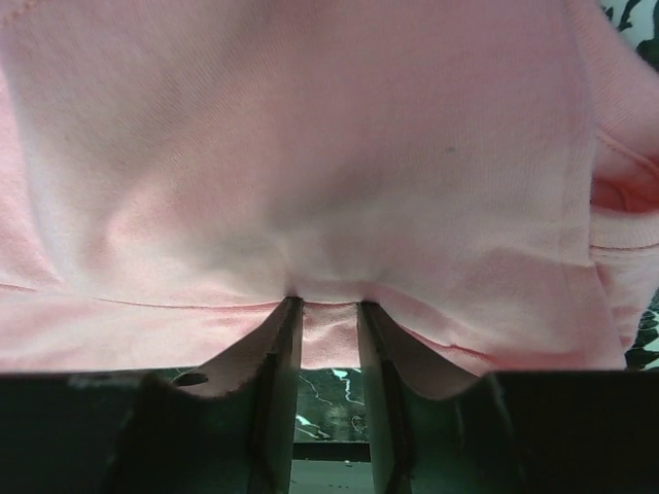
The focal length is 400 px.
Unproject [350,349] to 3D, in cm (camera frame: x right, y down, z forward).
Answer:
(0.7, 4.0, 16.6)

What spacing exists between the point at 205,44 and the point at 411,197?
2.40 inches

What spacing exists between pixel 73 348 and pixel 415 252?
0.173m

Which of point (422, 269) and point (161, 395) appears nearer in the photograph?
point (161, 395)

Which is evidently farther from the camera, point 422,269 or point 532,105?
point 422,269

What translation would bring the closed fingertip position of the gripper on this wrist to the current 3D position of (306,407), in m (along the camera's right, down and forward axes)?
(-0.014, 0.071, 0.083)

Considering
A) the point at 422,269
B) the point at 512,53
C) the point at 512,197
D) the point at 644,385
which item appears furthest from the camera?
the point at 422,269

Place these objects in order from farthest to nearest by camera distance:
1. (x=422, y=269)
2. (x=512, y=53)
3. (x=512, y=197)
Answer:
(x=422, y=269) → (x=512, y=197) → (x=512, y=53)

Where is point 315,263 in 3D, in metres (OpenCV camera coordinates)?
(-0.006, 0.004, 0.131)

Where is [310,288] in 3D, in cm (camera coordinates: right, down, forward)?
(-0.8, 1.3, 14.0)

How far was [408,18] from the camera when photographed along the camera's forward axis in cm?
7.9

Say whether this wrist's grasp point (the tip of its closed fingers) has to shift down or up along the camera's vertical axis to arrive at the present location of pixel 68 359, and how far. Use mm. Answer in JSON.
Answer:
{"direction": "down", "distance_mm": 35}

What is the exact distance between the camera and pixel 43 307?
0.170m

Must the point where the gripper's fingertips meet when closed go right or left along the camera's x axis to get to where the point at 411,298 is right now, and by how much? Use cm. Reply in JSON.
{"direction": "right", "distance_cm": 2.8}

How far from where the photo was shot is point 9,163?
0.388 feet

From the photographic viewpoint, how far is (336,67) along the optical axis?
0.087m

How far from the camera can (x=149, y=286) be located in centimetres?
14.6

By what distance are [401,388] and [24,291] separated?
0.555 feet

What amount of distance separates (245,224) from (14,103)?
0.215ft

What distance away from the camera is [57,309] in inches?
6.68

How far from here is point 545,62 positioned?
82 mm

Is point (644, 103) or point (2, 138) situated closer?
point (644, 103)

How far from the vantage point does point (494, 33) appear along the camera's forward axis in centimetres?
7.9

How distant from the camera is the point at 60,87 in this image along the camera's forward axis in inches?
3.87

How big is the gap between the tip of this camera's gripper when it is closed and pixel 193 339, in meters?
0.068

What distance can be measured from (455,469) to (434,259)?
8.2cm

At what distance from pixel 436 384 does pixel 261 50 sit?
7.6 cm
